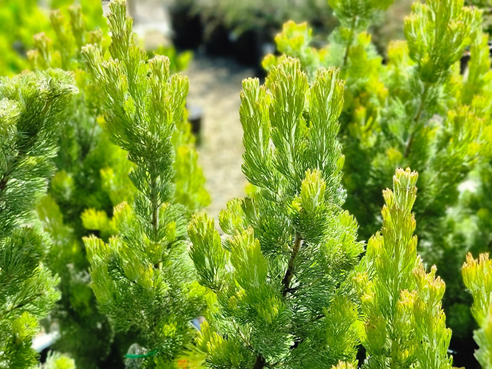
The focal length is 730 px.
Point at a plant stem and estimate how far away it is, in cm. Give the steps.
Pixel: (291, 265)
Edge pixels: (283, 296), (298, 233)
Span in the image = √((298 - 283)² + (296 - 233)²) = 65 px
Physical span ≈ 8.0 cm
Distance from the camera = focal length · physical span / span in the image = 730 · 8.0 / 65 = 89.8 cm
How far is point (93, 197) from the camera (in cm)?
104.1
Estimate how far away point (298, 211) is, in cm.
88.1
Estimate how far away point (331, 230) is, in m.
0.89
